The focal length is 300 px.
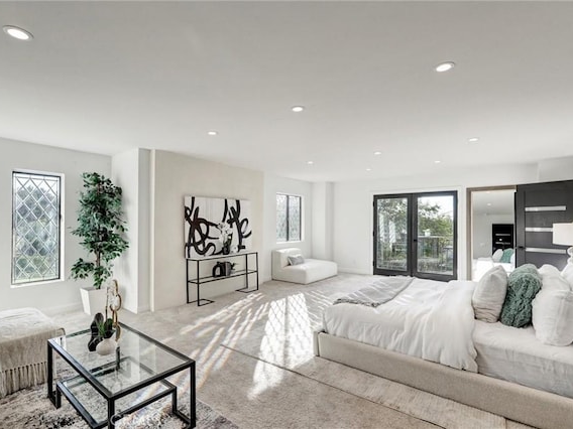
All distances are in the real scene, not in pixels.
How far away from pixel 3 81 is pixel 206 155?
2.73 metres

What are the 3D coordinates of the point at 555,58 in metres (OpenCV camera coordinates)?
(1.69, -0.98, 1.95)

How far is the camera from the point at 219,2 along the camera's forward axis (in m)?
1.41

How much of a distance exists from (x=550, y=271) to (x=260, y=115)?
3.16 m

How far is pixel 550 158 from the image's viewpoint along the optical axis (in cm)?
512

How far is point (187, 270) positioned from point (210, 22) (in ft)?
13.2

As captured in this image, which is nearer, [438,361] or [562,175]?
[438,361]

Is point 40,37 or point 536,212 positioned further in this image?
point 536,212

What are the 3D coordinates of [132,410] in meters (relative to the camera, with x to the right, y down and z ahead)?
(-0.96, 1.22, 1.83)

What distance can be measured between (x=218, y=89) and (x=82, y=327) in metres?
3.43

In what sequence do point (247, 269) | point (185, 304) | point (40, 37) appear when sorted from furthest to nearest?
point (247, 269) > point (185, 304) > point (40, 37)

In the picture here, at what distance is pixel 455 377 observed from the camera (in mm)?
2272

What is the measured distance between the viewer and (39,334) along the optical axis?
96.0 inches

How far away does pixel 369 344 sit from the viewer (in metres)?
2.72

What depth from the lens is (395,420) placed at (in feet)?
6.86

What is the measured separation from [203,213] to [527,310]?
431 cm

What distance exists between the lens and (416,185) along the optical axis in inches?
271

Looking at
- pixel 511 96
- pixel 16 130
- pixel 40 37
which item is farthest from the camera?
pixel 16 130

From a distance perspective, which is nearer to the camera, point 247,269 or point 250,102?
point 250,102

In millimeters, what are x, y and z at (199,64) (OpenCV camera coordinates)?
(-583, -996, 1977)

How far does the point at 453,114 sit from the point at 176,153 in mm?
3730

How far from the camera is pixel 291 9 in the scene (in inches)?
57.7

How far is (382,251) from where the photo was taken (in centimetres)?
746
